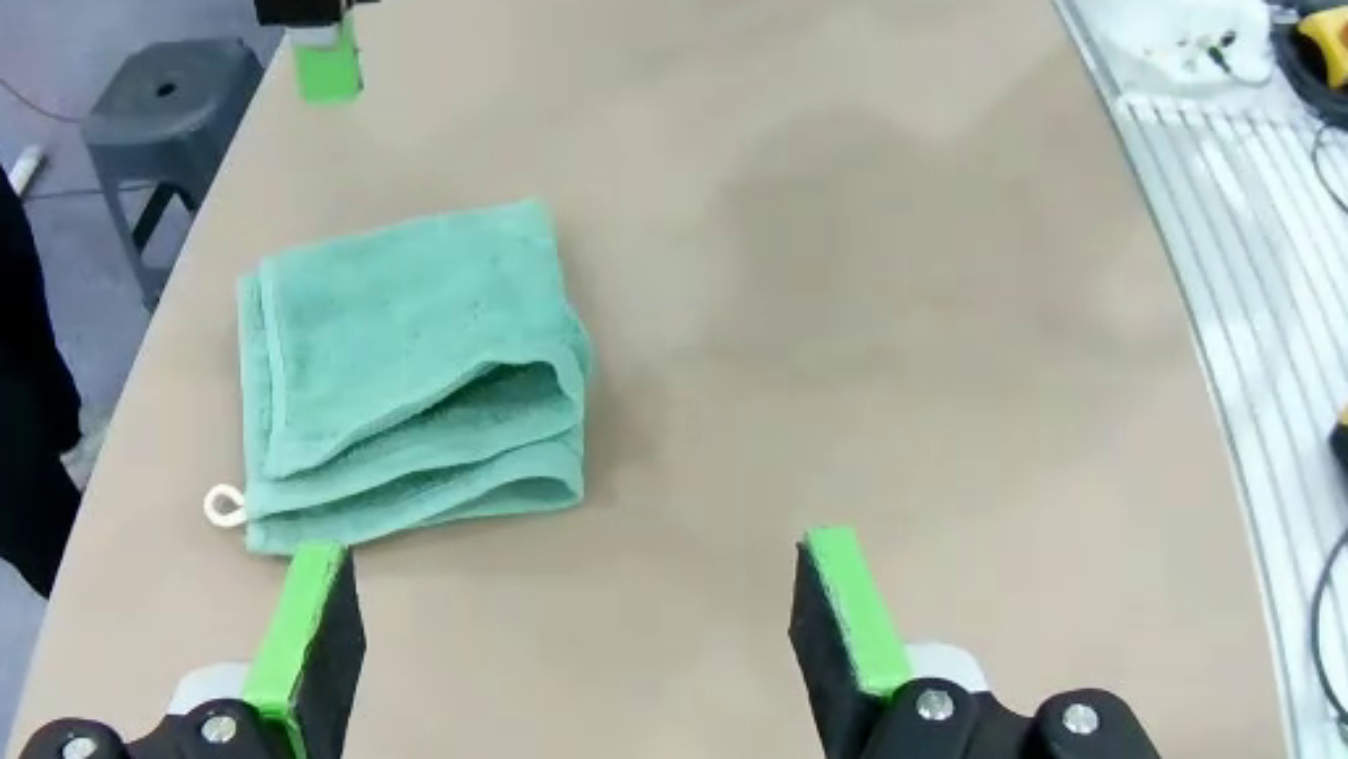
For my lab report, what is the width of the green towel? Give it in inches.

approximately 6.9 inches

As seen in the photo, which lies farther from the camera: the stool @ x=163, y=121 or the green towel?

the stool

